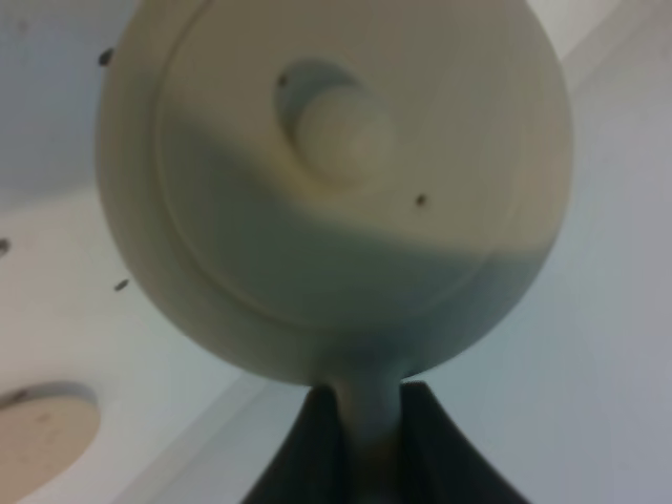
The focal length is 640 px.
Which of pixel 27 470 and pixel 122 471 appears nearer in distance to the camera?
pixel 27 470

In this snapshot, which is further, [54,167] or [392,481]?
[54,167]

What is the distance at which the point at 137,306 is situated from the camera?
1.077 feet

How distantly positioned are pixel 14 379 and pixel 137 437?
166mm

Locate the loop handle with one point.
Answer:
(370,420)

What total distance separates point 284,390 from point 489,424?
0.523 feet

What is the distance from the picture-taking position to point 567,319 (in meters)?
0.429

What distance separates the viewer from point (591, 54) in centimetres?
42.7

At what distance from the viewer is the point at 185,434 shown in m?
0.502

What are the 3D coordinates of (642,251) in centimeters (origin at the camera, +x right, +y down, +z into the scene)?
(19.6, -0.1, 41.6)

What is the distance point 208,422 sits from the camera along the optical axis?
0.511 meters

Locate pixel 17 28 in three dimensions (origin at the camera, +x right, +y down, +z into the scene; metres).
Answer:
(-0.089, -0.062, 0.178)

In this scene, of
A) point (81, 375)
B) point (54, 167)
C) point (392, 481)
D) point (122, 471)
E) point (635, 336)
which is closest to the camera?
point (392, 481)

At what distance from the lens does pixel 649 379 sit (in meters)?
0.404

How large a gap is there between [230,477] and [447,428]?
0.453m

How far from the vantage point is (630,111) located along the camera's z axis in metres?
0.429

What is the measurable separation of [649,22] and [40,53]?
394mm

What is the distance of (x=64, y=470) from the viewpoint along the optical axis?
41.4 cm
